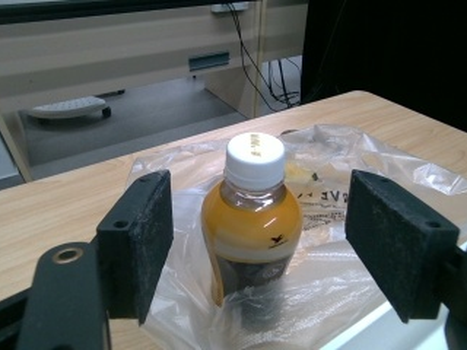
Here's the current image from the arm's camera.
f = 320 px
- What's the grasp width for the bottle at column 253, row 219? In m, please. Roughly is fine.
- 0.05 m
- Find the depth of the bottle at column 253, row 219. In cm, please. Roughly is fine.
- 16 cm
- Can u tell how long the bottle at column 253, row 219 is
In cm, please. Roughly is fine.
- 8 cm
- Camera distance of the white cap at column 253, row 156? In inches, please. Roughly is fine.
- 6 in
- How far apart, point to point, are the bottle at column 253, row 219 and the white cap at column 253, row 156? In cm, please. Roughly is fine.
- 3 cm
